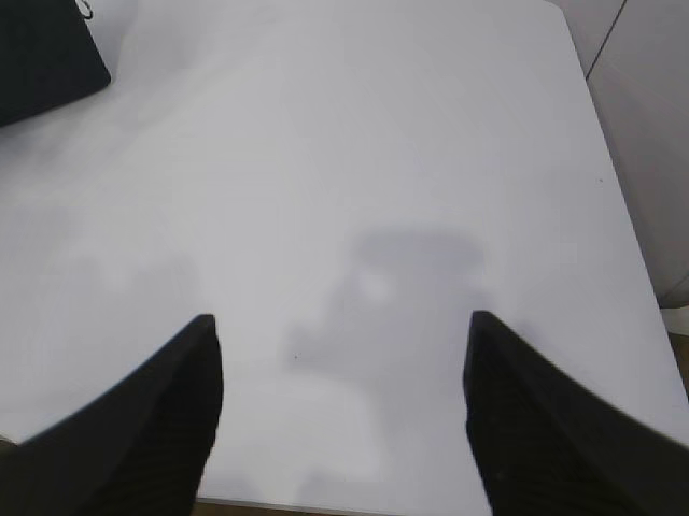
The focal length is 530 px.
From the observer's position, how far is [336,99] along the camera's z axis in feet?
1.739

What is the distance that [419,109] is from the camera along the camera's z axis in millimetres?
528

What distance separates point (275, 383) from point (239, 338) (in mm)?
42

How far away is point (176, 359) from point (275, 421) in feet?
0.871

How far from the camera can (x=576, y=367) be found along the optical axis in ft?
1.238

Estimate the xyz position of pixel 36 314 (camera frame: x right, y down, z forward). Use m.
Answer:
(-0.218, 0.053, 0.374)

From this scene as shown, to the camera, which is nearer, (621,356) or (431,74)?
(621,356)

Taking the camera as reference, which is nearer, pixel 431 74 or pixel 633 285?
pixel 633 285

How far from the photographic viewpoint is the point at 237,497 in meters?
0.317

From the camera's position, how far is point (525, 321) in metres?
0.396

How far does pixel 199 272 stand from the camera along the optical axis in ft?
1.326

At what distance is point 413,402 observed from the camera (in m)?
0.356

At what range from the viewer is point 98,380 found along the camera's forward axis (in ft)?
1.155

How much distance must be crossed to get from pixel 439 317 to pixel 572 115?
0.912 ft

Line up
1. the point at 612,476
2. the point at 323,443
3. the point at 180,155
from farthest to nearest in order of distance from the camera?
the point at 180,155 → the point at 323,443 → the point at 612,476

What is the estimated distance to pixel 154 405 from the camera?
83 mm

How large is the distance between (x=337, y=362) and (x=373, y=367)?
0.025 metres

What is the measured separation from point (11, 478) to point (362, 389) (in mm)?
309

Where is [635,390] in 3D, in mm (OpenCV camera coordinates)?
(200, 106, 370)

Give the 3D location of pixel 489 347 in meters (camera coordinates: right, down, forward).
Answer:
(0.028, 0.021, 0.104)

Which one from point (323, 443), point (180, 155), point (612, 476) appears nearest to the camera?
point (612, 476)

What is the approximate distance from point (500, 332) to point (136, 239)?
1.210ft
